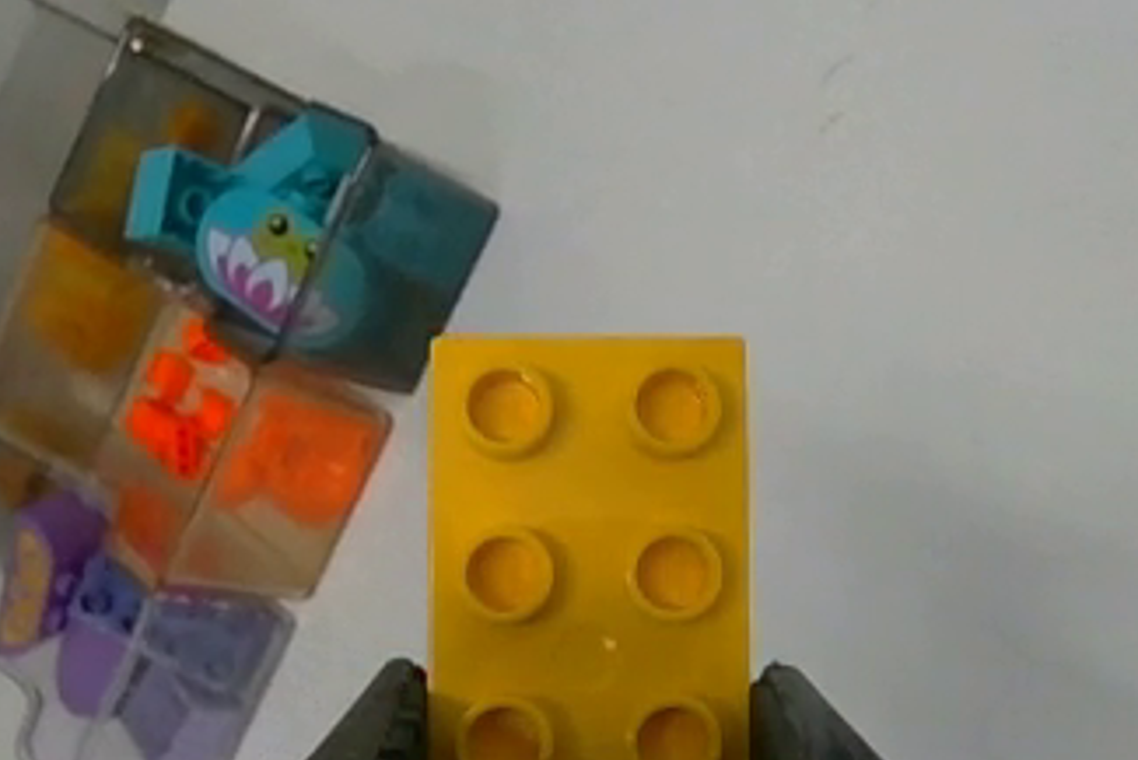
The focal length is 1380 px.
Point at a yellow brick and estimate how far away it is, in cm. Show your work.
Position in the image: (590, 474)
Edge pixels: (428, 661), (751, 661)
Size in pixels = 751 - 428 = 323 px
True size ≈ 3.1 cm
Depth = focal length · true size / size in pixels = 1380 · 3.1 / 323 = 13.2 cm
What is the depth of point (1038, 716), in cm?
32.9
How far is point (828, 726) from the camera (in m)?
0.122
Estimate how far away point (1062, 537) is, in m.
0.333
